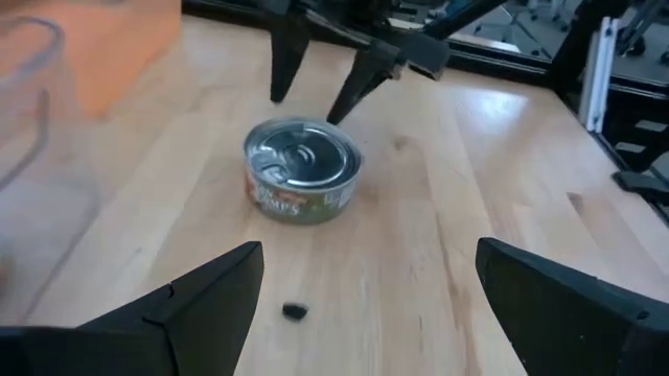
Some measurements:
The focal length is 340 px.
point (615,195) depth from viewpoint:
0.336 metres
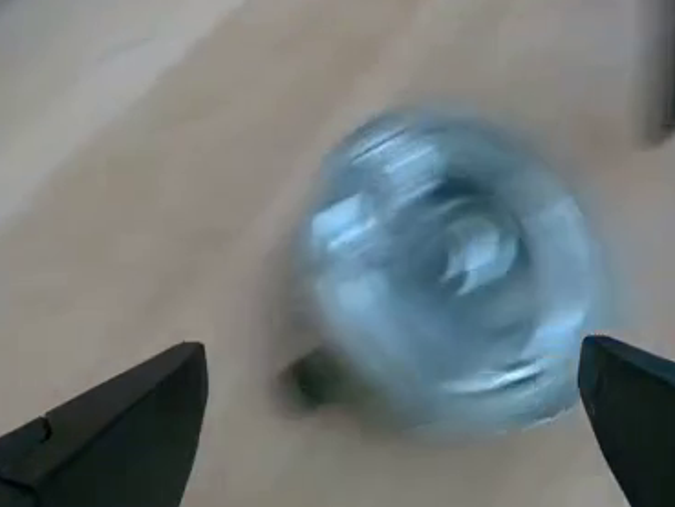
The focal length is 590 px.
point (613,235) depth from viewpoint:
0.222 metres
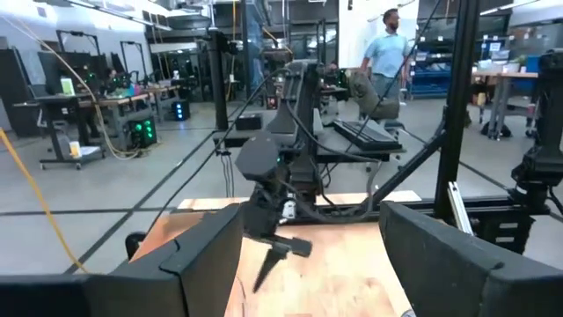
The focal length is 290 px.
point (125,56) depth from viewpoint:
4.831 metres
